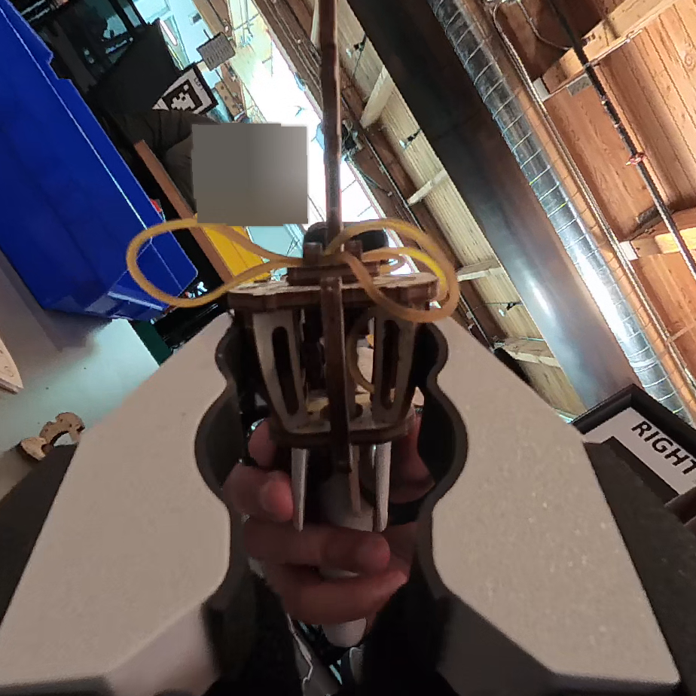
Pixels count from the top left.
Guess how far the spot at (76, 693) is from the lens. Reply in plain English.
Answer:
As far as I can tell, the spot at (76, 693) is 5.9cm from the camera.
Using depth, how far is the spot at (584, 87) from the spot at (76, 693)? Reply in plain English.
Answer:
The Euclidean distance from the spot at (584, 87) to the spot at (76, 693) measures 466.7cm.
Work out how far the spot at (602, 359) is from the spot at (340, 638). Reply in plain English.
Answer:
Measured point to point, the spot at (602, 359) and the spot at (340, 638) are 469.0cm apart.
